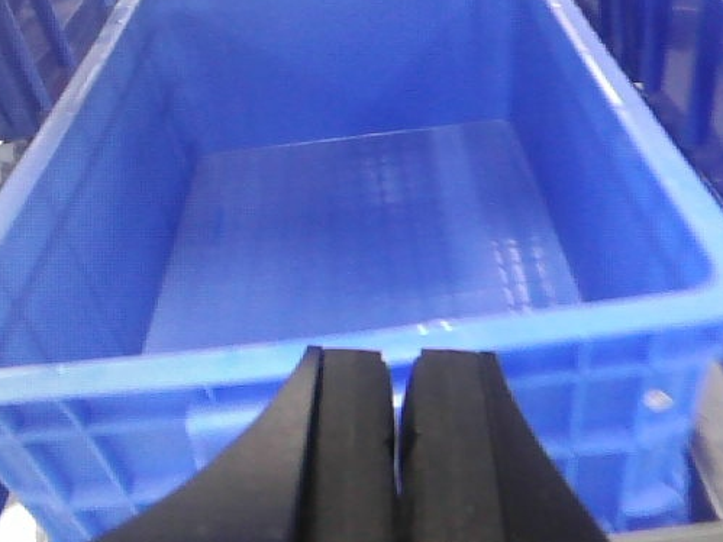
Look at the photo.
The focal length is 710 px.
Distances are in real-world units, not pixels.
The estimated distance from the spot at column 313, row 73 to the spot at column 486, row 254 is 23.4 cm.
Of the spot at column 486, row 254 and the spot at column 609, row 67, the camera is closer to the spot at column 609, row 67.
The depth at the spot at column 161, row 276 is 53.9 cm.
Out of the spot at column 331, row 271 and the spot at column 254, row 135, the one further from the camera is the spot at column 254, row 135.
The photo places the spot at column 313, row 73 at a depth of 62.2 cm.
